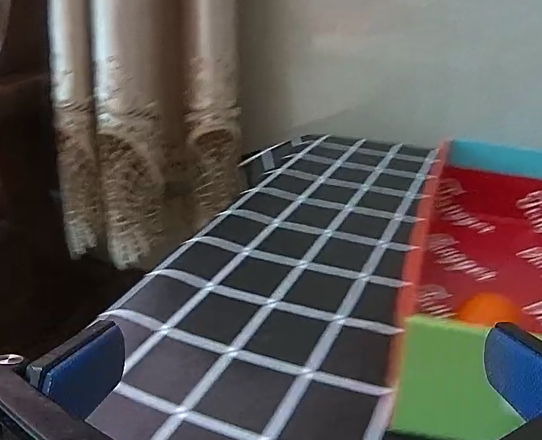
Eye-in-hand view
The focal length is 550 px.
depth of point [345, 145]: 561 mm
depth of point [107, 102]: 542 mm
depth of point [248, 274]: 328 mm
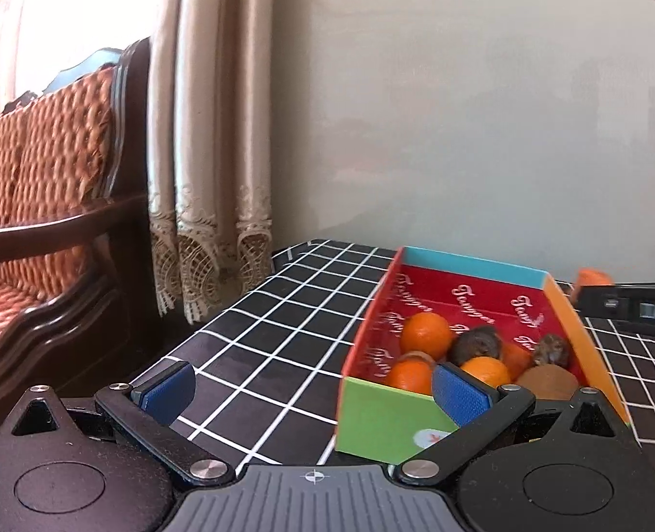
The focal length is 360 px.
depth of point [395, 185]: 576 mm
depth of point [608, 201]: 445 mm
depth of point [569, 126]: 439 mm
